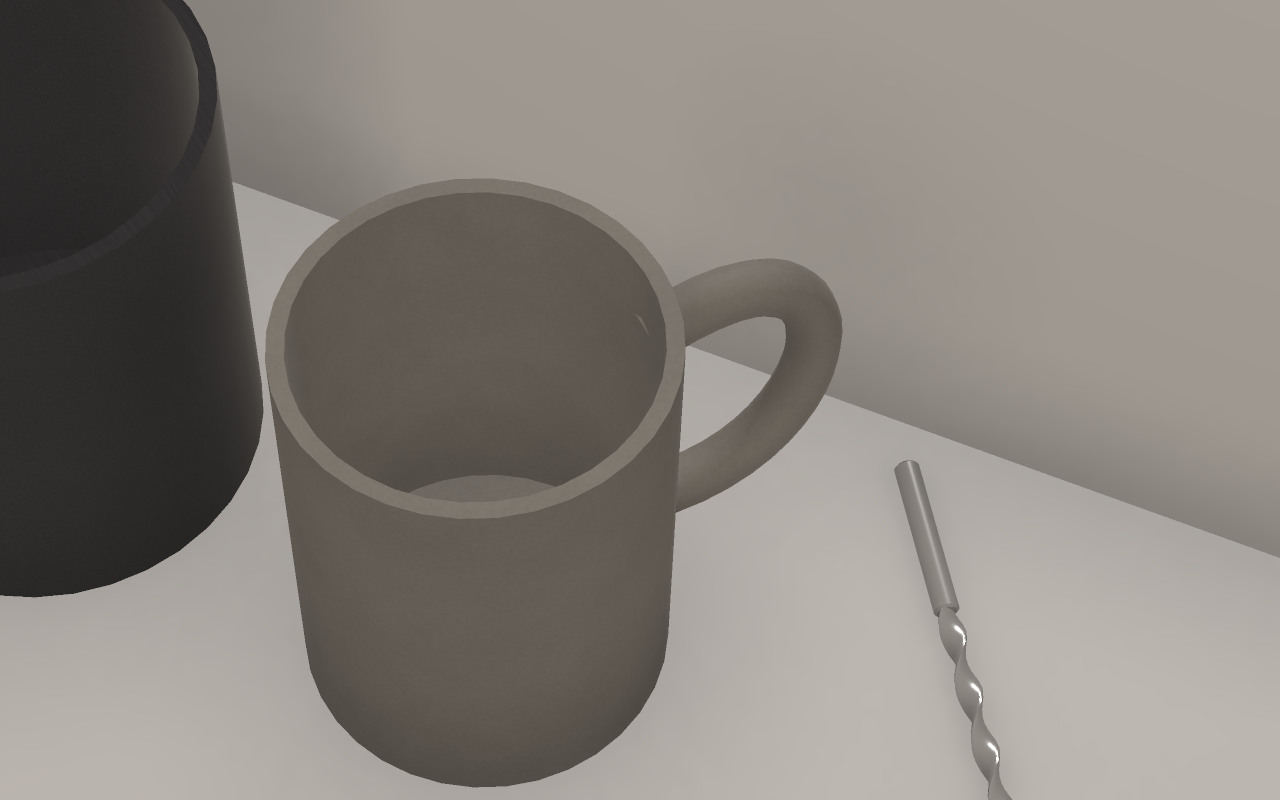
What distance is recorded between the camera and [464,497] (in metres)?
0.545

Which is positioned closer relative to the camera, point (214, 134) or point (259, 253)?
point (214, 134)

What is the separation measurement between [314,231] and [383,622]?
133 millimetres

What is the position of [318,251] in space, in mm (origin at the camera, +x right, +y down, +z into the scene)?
(-52, -24, 470)

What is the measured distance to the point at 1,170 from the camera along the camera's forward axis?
0.554 metres

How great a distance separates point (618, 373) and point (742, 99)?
53 millimetres

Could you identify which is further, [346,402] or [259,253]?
[259,253]

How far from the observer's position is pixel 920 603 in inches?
21.21

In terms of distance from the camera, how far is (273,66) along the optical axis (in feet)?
1.822

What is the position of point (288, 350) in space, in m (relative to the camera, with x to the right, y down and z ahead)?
(-0.057, -0.008, 0.466)

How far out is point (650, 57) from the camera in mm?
508

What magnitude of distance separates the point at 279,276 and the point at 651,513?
0.138 m

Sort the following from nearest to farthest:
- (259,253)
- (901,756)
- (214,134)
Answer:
(214,134), (901,756), (259,253)

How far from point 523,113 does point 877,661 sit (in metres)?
0.120

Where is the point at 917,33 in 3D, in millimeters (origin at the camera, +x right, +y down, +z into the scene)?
(46, -60, 475)

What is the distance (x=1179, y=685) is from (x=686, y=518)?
0.097m

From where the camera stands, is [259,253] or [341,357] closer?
[341,357]

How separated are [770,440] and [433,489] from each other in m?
0.067

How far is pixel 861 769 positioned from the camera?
519 mm

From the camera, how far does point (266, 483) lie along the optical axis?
55.1 centimetres

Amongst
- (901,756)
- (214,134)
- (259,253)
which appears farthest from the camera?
(259,253)

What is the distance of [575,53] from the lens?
51.5cm

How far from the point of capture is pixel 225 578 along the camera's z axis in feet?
1.767
